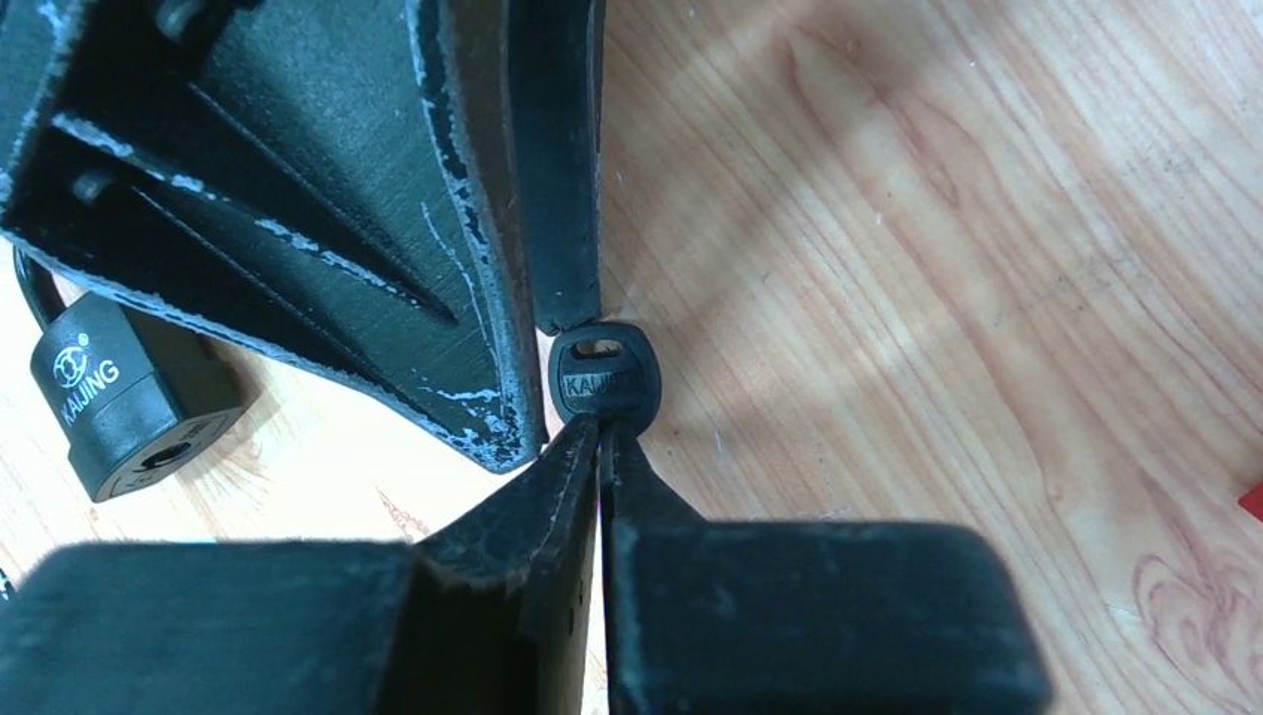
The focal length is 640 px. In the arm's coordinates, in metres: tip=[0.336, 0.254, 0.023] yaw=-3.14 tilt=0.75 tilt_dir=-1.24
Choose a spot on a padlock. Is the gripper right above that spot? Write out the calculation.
Padlock: at (127, 410)
Where the gripper would land: (611, 420)
Error right in the picture ≈ -0.134 m
Error up in the picture ≈ -0.001 m
Picture right, in the arm's axes = (cos(yaw), sin(yaw)) = (cos(-3.14), sin(-3.14)) = (-1.000, -0.002)
Picture up, in the arm's axes = (-sin(yaw), cos(yaw)) = (0.002, -1.000)
Move = error right × picture right + error up × picture up = -0.134 × (-1.000, -0.002) + (-0.001) × (0.002, -1.000) = (0.134, 0.001) m
Goal = tip + move = (0.336, 0.254) + (0.134, 0.001) = (0.470, 0.255) m
Length of the move = √(0.134² + 0.001²) = 0.134 m
Lined up (within 0.02 m)? 0.134 ≥ 0.02, so no
